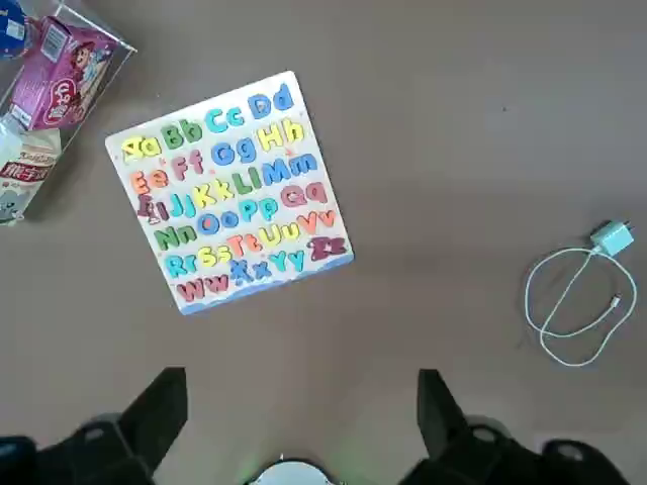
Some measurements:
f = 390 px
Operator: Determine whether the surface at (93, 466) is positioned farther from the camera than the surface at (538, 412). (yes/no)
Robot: No
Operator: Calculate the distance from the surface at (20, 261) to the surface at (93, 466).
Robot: 70 cm
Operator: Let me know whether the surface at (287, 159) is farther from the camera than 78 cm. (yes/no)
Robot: No
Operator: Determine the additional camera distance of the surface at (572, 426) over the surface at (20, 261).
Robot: 11 cm
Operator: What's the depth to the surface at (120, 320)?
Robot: 65 cm
